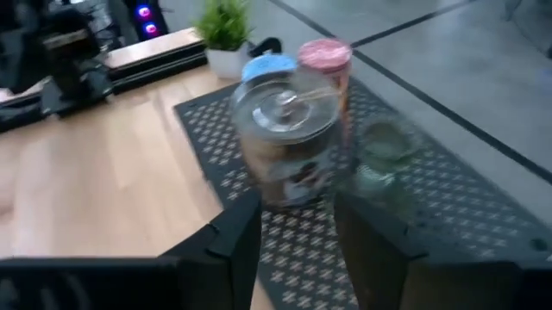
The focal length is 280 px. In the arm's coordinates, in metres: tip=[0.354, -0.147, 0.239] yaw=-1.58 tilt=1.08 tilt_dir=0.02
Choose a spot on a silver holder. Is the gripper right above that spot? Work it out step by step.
Silver holder: at (286, 129)
Spot straight below the gripper: (300, 290)
Error right in the picture ≈ -0.005 m
Error up in the picture ≈ 0.073 m
Picture right, in the arm's axes = (cos(yaw), sin(yaw)) = (cos(-1.58), sin(-1.58)) = (-0.009, -1.000)
Picture up, in the arm's axes = (-sin(yaw), cos(yaw)) = (1.000, -0.009)
Move = error right · picture right + error up · picture up = -0.005 · (-0.009, -1.000) + 0.073 · (1.000, -0.009) = (0.073, 0.004) m
New position = tip + move = (0.354, -0.147) + (0.073, 0.004) = (0.427, -0.143) m
Distance to move = √(0.073² + 0.004²) = 0.073 m
Lined up (within 0.02 m)? 0.073 ≥ 0.02, so no
